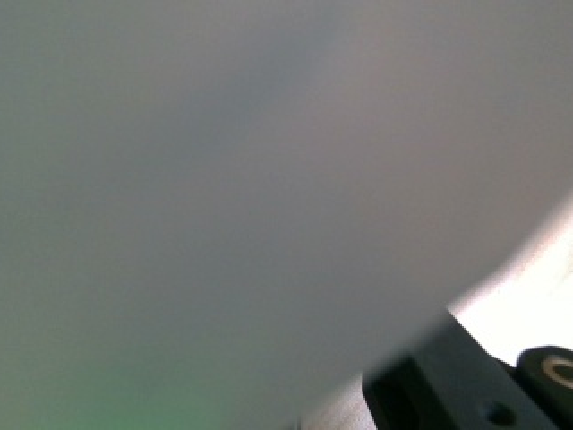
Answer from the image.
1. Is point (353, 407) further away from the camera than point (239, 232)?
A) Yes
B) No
B
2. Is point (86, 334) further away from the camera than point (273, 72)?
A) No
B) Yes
A
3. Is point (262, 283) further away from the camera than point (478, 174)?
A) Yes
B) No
B
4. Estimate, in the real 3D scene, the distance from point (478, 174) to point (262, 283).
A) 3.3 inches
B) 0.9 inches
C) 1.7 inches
A
